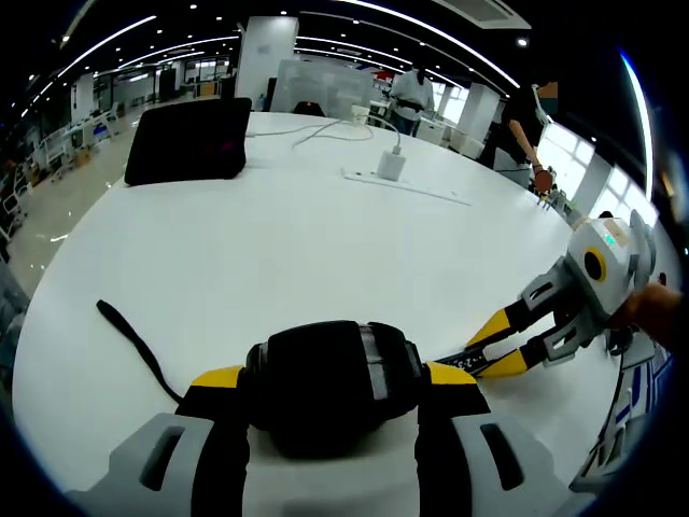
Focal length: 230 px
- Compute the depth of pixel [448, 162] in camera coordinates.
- About 0.740m
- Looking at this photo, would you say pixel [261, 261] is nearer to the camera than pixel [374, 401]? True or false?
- False
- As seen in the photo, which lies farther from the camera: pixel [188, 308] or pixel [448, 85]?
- Pixel [448, 85]
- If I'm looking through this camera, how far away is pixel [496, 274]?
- About 0.291m
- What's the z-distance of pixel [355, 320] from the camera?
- About 0.193m
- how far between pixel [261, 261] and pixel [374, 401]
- About 0.180m
